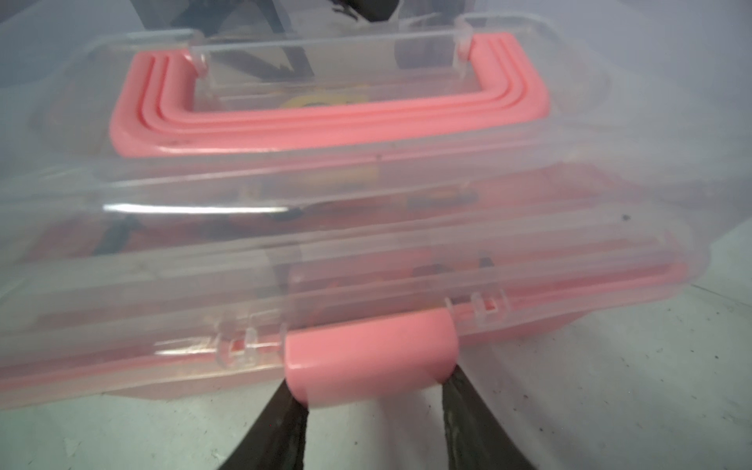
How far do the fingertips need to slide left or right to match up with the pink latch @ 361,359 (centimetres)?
0.3 to the left
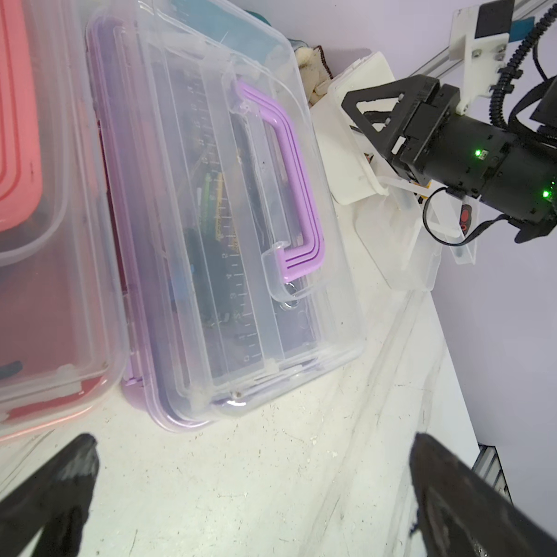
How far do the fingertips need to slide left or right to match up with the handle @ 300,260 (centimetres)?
3.1 to the right
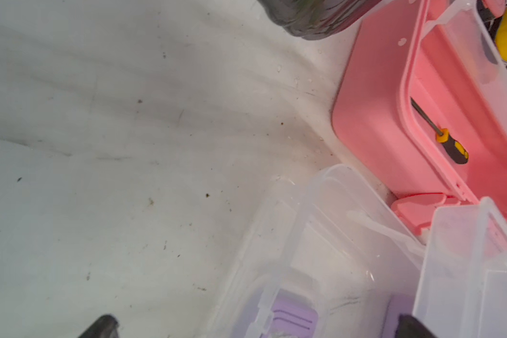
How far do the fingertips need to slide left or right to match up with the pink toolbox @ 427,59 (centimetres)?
18.0 to the right
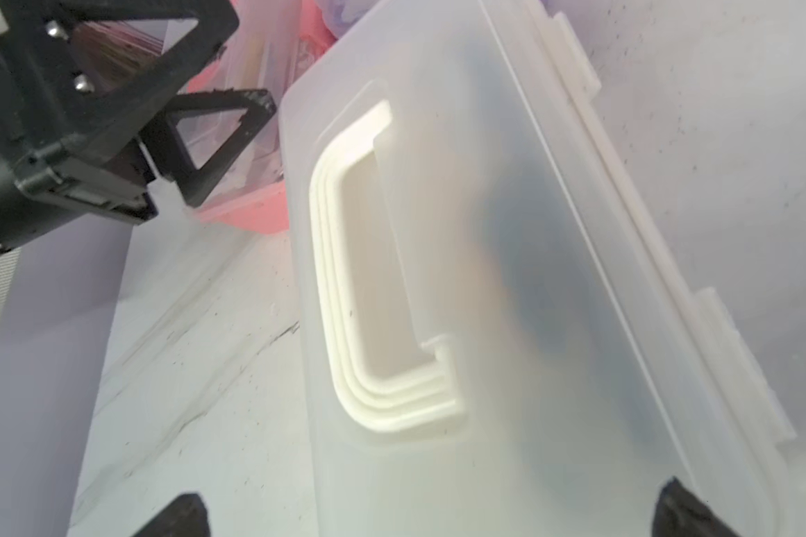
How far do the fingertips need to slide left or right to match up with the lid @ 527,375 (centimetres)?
3.2 to the right
